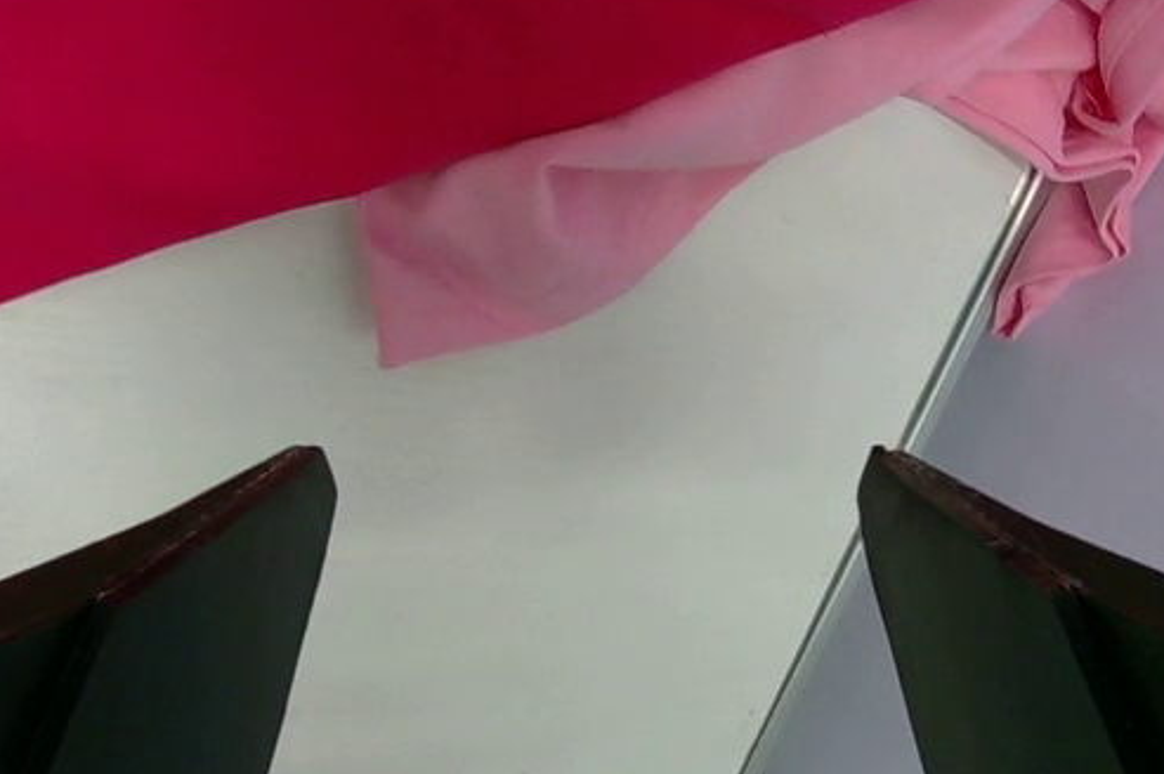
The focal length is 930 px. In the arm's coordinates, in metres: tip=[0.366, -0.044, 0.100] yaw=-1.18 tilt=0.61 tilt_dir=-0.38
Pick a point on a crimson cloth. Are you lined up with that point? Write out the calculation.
Crimson cloth: pixel (159, 10)
Where the gripper would land if lowered vertically: (432, 285)
Gap right in the image ≈ -0.048 m
Gap up in the image ≈ 0.064 m
Image right, in the arm's axes = (cos(yaw), sin(yaw)) = (cos(-1.18), sin(-1.18)) = (0.381, -0.925)
Image up, in the arm's axes = (-sin(yaw), cos(yaw)) = (0.925, 0.381)
Move = gap right × image right + gap up × image up = -0.048 × (0.381, -0.925) + 0.064 × (0.925, 0.381) = (0.041, 0.069) m
Target = tip + move = (0.366, -0.044) + (0.041, 0.069) = (0.407, 0.025) m
Distance to move = √(0.041² + 0.069²) = 0.080 m
Lined up (within 0.02 m)? 0.080 ≥ 0.02, so no
